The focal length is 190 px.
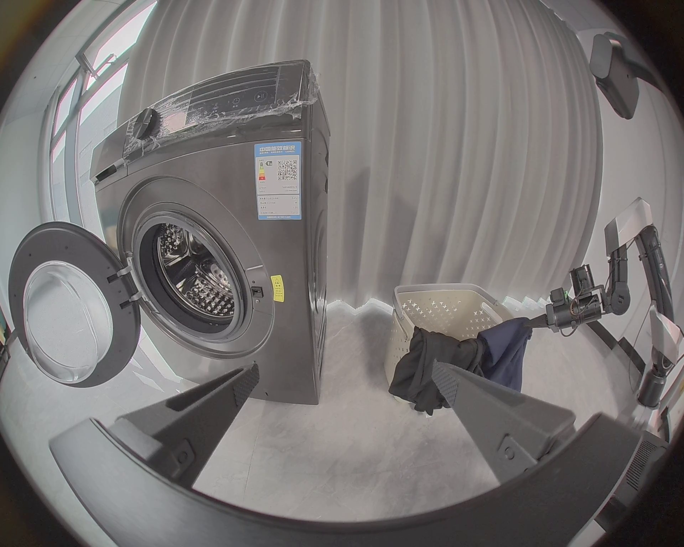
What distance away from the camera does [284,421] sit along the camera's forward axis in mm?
484

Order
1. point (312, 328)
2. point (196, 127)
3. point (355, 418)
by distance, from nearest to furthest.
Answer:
point (196, 127) → point (312, 328) → point (355, 418)

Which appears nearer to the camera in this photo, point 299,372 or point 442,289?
point 299,372

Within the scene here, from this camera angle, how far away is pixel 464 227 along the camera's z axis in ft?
2.790

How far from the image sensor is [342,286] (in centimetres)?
102.6

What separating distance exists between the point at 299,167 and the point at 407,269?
78.3 centimetres

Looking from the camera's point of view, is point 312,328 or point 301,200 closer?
point 301,200

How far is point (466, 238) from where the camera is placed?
2.844 feet

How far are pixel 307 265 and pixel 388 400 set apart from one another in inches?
22.88

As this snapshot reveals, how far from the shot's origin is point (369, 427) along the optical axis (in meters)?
0.482

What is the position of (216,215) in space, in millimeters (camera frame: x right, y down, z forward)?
(-207, -94, 264)

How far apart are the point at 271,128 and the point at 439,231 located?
0.859 meters

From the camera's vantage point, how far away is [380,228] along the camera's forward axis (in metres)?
0.873

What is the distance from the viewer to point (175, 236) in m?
0.533

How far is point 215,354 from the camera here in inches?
16.76

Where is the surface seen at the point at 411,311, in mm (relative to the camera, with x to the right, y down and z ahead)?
(255, 139, 640)

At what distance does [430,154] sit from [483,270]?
75.0cm

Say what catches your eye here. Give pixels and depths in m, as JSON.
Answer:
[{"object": "dark grey front-loading washing machine", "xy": [213, 285], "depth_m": 0.607}]
